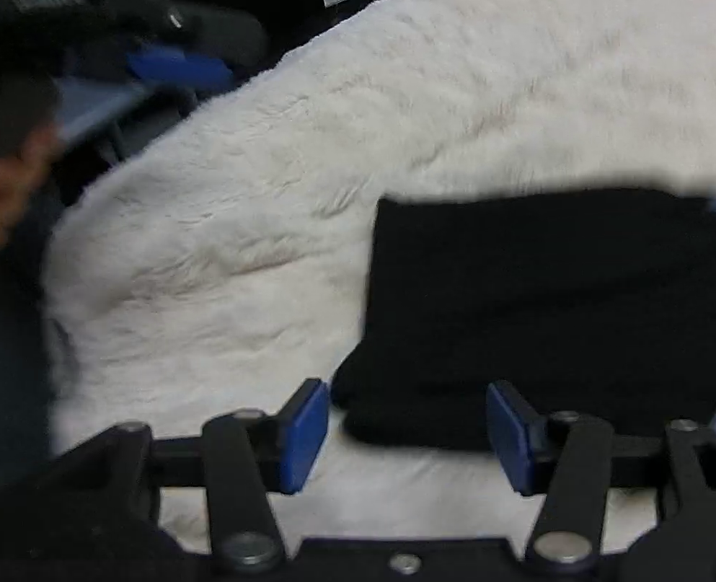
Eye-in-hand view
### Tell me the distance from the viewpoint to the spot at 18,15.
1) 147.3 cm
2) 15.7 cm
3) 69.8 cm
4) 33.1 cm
2

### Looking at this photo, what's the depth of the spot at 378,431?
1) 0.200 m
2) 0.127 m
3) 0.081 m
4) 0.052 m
1

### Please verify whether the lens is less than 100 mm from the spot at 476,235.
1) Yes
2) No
2

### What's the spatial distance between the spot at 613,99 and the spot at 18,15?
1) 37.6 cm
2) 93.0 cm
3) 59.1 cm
1

